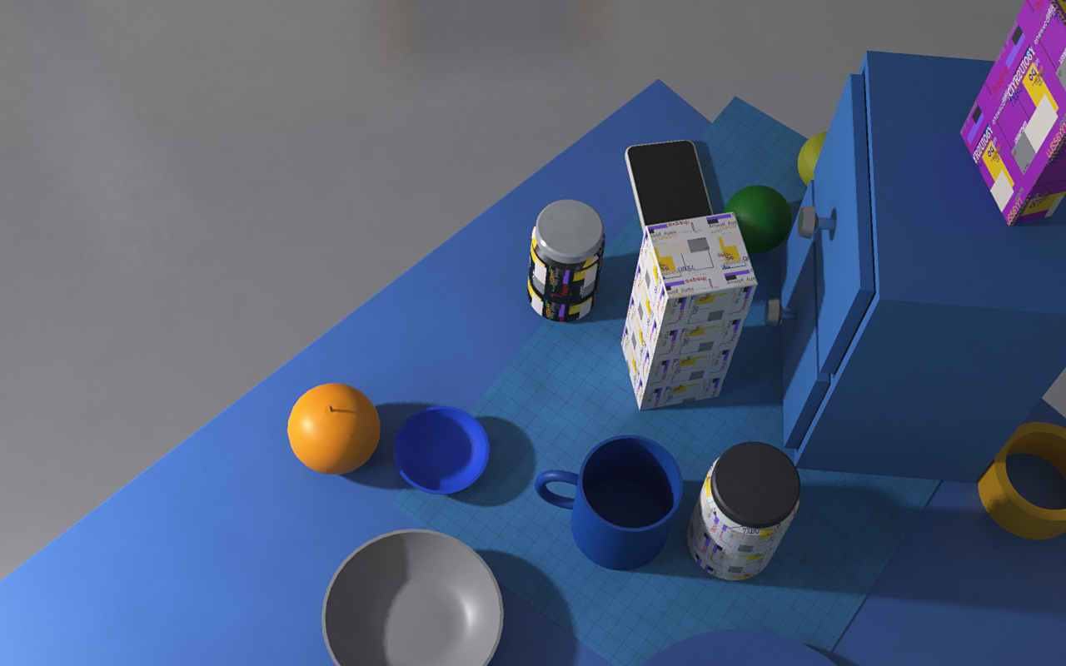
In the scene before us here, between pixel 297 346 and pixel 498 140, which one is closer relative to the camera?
pixel 297 346

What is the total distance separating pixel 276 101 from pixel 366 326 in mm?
1040

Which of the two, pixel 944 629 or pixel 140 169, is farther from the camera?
pixel 140 169

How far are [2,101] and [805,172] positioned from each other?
1414 mm

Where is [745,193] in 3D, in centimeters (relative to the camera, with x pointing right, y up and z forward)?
(20.6, 13.5, 144.1)

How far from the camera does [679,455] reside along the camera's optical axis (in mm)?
1372

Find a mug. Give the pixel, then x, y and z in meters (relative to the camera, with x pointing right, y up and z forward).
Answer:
[622, 498], at (0.081, -0.150, 1.345)

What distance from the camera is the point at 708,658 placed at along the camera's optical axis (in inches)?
49.97

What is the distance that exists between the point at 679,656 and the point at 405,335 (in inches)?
15.70

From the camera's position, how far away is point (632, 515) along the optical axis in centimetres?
133.7

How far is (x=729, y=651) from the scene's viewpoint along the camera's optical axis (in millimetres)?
1273

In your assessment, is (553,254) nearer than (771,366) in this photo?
Yes

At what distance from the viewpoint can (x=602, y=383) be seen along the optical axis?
55.27 inches

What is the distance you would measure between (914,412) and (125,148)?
1.47m

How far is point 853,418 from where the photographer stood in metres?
1.27

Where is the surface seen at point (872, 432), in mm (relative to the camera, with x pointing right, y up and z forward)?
(295, -87, 1293)

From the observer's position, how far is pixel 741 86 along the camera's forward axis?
2.42m

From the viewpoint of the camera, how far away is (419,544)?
1294mm
